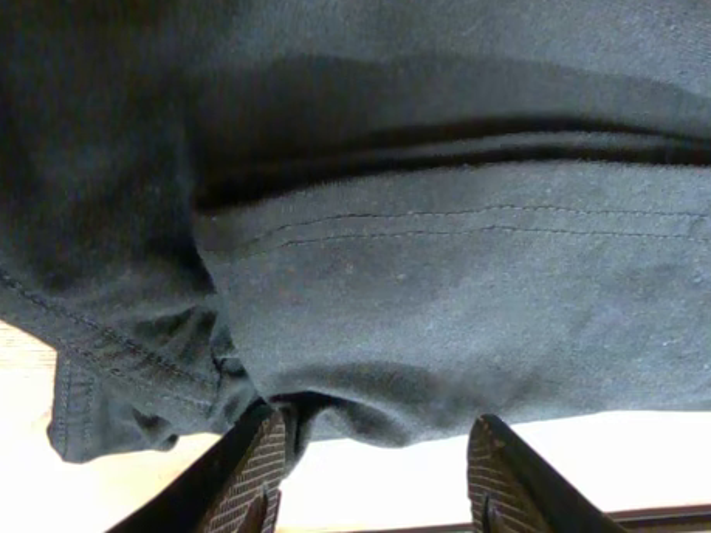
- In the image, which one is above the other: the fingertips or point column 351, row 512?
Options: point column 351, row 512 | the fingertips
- the fingertips
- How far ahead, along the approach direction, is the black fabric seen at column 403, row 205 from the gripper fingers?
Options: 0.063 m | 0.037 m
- 0.037 m
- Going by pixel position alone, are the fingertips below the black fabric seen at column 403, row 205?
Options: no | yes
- yes
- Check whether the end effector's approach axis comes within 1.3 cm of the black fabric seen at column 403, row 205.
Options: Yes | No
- No
